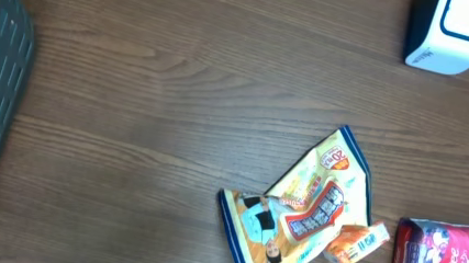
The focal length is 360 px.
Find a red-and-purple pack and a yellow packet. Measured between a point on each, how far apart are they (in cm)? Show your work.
Red-and-purple pack: pixel (440, 249), depth ≈ 44.1 cm
Yellow packet: pixel (282, 223), depth ≈ 42.0 cm
Offset across the image ≈ 20.2 cm
Depth offset = 44.1 − 42.0 = 2.1 cm
Distance = √(offset across the image² + depth offset²) = √(20.2² + 2.1²) = 20.3 cm
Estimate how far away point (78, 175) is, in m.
0.43
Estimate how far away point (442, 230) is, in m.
0.45
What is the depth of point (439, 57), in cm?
47.0
